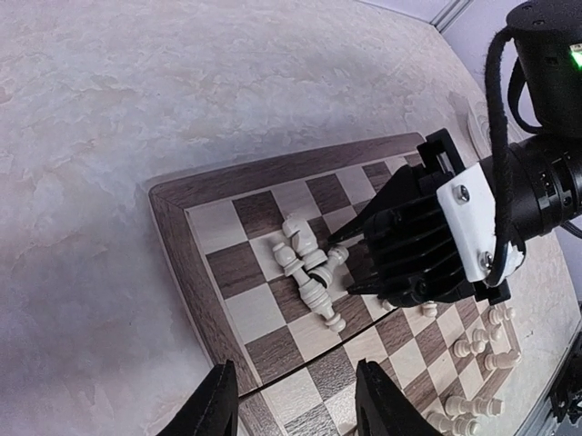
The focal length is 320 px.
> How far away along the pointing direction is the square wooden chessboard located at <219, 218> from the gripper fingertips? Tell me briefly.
0.124 meters ahead.
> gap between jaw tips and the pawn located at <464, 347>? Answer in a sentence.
I estimate 0.211 meters.
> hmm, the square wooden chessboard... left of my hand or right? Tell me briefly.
Left, judging by the image.
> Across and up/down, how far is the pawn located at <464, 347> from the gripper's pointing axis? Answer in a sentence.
It's 0.147 meters right and 0.115 meters down.
